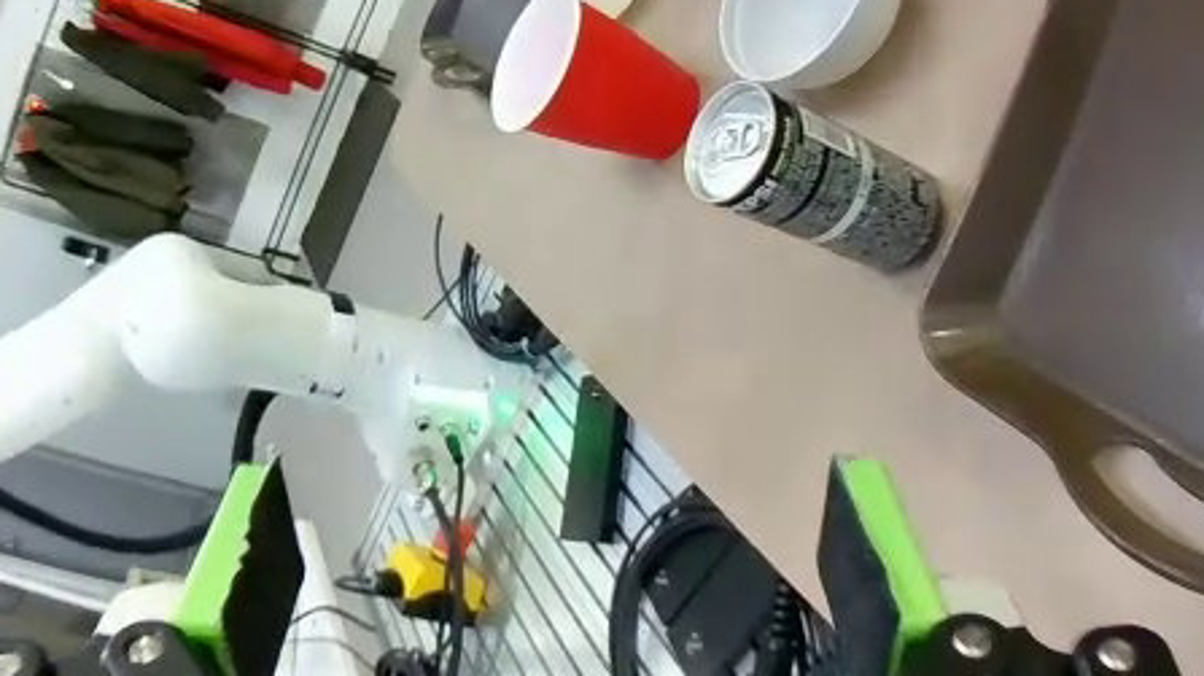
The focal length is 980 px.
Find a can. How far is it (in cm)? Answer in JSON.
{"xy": [766, 160], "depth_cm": 36.7}
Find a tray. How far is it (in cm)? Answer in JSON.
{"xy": [1162, 281], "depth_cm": 31.0}
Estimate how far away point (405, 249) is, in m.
3.552
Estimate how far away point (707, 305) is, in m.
0.547
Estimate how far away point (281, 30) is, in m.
4.380
